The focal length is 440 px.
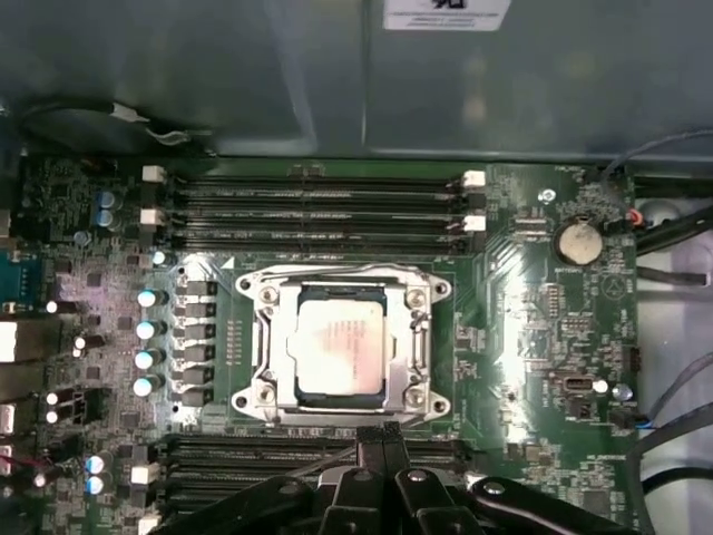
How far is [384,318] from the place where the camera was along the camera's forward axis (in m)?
0.21

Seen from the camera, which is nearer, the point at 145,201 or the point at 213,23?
the point at 213,23

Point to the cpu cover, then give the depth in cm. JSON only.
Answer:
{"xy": [419, 340], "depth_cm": 20.6}

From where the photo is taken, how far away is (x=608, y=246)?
0.21 m

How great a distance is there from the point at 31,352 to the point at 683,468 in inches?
12.22

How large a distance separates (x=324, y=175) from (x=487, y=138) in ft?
0.25

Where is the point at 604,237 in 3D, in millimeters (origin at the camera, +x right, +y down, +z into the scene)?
(123, -17, 216)

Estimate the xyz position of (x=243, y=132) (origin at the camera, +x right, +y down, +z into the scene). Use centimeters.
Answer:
(-4.9, -6.2, 19.7)

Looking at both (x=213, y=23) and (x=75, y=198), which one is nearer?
(x=213, y=23)

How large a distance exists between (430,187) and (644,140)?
0.10 m

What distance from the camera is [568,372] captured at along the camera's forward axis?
0.21m

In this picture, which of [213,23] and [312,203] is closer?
[213,23]

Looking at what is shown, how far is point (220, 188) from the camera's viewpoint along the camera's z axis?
215 mm

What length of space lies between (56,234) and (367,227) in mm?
153

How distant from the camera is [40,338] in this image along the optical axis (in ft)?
0.66

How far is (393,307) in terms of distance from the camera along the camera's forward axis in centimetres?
20.6

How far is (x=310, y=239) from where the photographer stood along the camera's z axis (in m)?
0.21

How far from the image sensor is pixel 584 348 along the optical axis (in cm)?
21.2
